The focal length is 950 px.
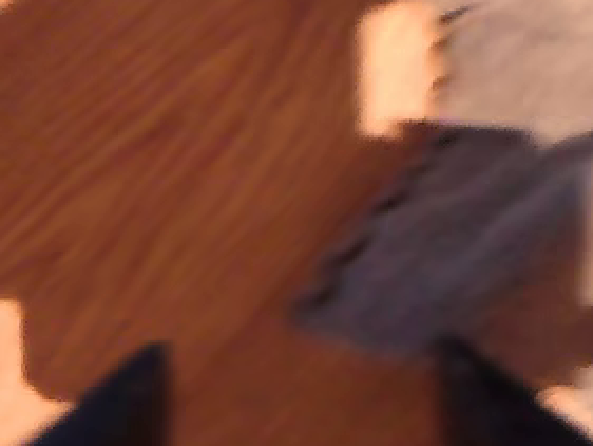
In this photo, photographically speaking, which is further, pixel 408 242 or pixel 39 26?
pixel 39 26

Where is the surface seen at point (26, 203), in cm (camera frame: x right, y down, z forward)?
(-6.7, -0.5, 23.6)

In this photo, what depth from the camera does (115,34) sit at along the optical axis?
0.762 ft

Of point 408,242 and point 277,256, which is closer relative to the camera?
point 408,242

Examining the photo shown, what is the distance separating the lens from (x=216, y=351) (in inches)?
9.04

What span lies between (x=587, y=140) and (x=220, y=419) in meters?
0.106

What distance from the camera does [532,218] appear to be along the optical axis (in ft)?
0.593

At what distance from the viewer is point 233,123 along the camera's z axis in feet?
0.749

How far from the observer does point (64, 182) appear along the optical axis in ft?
0.769

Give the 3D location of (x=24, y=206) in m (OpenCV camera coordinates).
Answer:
(-0.068, -0.004, 0.236)

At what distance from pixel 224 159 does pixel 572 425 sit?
0.449ft

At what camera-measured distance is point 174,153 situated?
231 mm

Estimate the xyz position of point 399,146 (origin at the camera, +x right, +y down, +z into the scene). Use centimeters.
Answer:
(2.4, -1.8, 22.3)

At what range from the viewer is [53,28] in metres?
0.235

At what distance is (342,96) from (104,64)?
0.060 metres

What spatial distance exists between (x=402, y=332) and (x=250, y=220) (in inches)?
2.32

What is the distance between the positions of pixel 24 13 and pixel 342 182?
3.58 inches

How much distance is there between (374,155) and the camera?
22.4 centimetres

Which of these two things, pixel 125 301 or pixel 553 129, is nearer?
pixel 553 129

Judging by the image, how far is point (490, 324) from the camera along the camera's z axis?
0.183 metres
